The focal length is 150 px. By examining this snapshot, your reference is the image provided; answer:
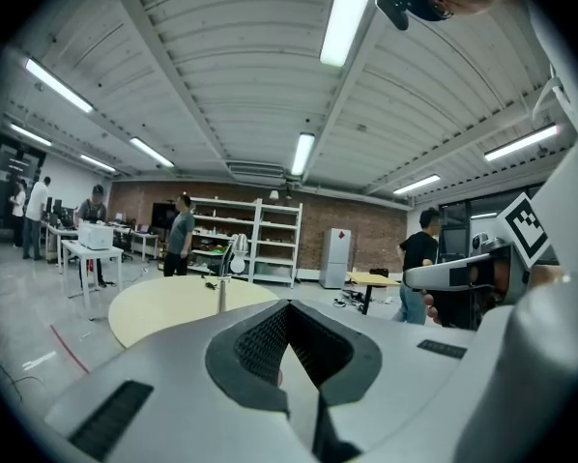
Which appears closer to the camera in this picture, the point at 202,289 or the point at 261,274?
the point at 202,289

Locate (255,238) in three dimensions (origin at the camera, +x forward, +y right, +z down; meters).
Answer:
(3.158, -0.734, 0.150)

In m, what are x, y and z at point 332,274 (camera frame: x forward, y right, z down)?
(3.338, 1.027, 1.041)

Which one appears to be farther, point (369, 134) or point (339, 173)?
point (339, 173)

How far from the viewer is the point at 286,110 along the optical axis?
161.7cm

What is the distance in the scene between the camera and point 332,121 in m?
1.473

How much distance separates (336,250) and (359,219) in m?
1.391

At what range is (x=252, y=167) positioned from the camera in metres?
3.063

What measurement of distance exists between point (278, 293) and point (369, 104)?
11.035 feet

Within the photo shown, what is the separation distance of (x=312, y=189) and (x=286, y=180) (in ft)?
2.350

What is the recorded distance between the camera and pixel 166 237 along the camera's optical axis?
11.062 ft

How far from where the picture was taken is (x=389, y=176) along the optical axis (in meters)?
2.886

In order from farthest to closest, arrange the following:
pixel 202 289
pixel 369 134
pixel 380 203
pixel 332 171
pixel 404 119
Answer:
pixel 380 203 > pixel 332 171 > pixel 369 134 > pixel 404 119 > pixel 202 289

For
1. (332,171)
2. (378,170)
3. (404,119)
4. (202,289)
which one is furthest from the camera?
(332,171)

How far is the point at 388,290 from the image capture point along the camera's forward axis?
3.362 meters

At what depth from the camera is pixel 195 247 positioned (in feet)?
11.060

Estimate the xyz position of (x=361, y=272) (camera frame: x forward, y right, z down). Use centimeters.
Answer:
(399.9, 213.1, 120.6)

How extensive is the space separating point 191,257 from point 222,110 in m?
3.245

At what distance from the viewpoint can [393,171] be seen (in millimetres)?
2698

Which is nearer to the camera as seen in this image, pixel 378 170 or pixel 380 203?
pixel 378 170

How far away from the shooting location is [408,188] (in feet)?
8.467

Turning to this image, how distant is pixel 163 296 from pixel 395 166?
12.735ft

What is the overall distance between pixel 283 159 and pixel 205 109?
1.830 m
